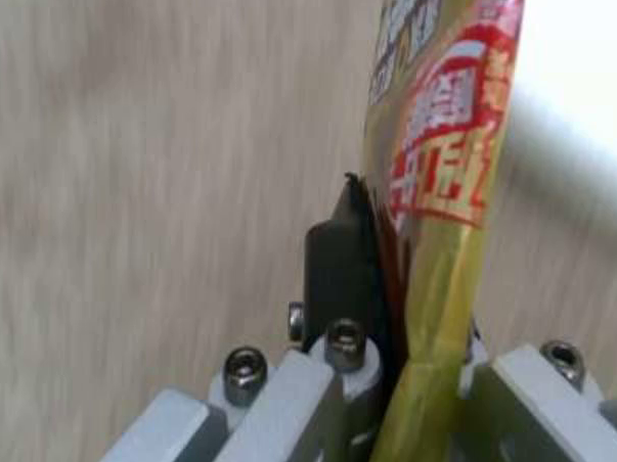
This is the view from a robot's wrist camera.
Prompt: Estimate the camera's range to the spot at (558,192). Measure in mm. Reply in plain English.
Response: The distance from the camera to the spot at (558,192) is 169 millimeters.

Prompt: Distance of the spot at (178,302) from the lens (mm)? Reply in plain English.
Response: From where the picture was taken, the spot at (178,302) is about 181 millimeters away.

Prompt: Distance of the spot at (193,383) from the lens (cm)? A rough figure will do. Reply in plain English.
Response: In this image, the depth of the spot at (193,383) is roughly 17 centimeters.

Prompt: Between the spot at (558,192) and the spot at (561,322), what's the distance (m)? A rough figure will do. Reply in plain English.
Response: From the spot at (558,192) to the spot at (561,322) it is 0.03 meters.

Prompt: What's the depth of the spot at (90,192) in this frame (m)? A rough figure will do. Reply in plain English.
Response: Relative to the camera, the spot at (90,192) sits at a depth of 0.20 meters.

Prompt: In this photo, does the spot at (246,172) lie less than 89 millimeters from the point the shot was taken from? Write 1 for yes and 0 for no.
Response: 0

